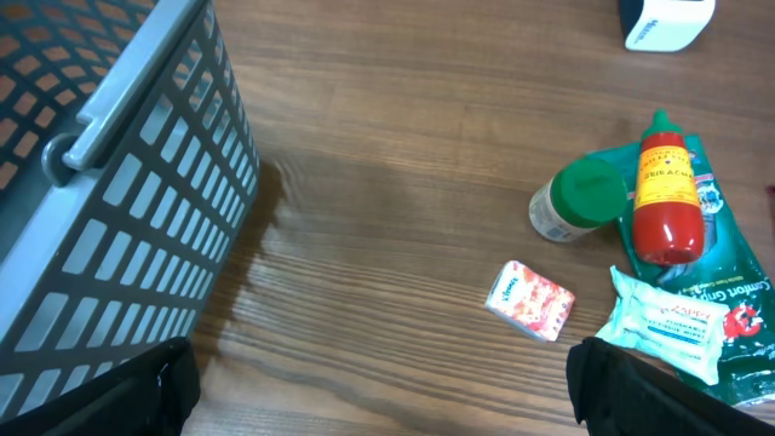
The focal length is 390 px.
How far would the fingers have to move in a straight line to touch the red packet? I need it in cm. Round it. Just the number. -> 33
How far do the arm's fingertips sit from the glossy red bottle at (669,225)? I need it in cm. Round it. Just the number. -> 41
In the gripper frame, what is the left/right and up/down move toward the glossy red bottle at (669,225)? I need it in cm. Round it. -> 28 right / 10 down
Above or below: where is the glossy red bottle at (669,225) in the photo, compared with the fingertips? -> above
